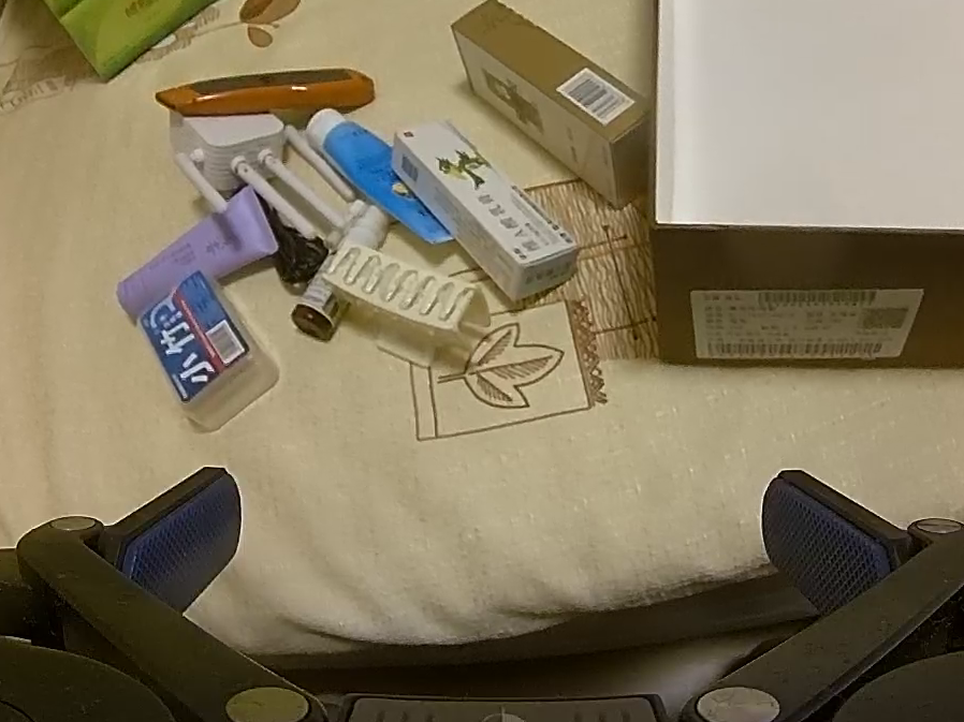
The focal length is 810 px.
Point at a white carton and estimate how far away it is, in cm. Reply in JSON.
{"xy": [485, 208], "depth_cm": 42.6}
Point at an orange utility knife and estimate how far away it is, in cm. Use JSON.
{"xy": [268, 92], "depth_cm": 50.9}
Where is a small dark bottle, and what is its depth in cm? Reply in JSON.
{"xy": [317, 310], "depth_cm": 43.8}
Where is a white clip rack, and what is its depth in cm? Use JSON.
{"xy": [410, 296], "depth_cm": 40.1}
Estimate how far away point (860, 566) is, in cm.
9.0
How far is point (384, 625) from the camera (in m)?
0.371
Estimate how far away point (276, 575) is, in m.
0.384
